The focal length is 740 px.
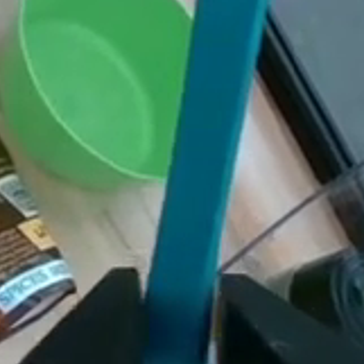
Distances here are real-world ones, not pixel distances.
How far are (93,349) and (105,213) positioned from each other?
0.28 metres

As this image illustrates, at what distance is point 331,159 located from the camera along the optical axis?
0.48 meters

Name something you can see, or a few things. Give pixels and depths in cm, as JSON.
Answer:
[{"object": "green bowl", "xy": [100, 71], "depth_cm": 38.9}, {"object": "teal handle", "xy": [186, 270], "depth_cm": 9.3}]

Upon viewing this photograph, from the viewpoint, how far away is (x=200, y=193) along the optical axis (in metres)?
0.09

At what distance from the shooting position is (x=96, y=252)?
0.34 meters

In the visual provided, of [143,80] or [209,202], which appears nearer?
[209,202]

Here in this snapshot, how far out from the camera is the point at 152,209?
0.38 meters

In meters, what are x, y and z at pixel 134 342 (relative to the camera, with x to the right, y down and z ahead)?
(-0.005, 0.018, 0.082)

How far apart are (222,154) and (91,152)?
223 mm

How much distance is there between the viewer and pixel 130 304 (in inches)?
3.56

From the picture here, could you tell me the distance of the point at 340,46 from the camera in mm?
2452

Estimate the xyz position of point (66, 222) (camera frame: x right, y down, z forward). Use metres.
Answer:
(-0.055, 0.019, 0.340)

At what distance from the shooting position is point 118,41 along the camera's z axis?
39.5cm

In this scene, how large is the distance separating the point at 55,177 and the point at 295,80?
20.2cm

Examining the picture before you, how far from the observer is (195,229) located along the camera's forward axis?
0.09 m

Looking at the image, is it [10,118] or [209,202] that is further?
[10,118]
